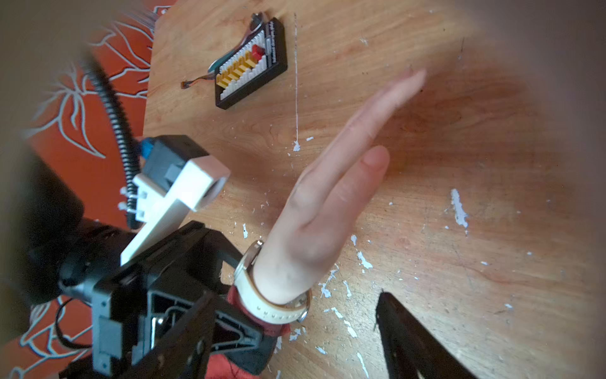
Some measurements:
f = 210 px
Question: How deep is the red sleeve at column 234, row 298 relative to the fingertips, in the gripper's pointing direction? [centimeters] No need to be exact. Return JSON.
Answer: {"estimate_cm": 3}

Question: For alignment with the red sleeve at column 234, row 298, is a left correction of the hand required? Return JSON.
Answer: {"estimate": true}

